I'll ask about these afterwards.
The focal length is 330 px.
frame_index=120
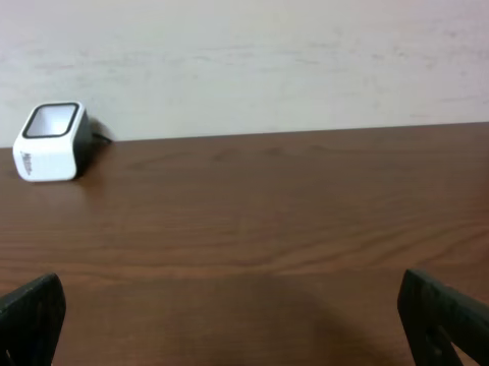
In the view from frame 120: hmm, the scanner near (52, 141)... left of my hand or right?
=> Left for the scanner near (52, 141).
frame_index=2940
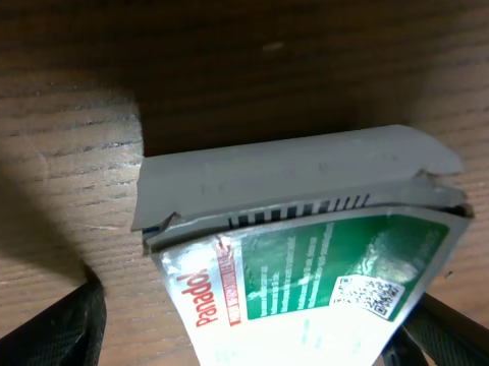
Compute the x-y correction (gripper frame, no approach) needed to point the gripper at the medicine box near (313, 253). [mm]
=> Translate 16 millimetres to the right and 34 millimetres up.
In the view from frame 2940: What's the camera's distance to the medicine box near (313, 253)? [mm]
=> Depth: 60 millimetres.
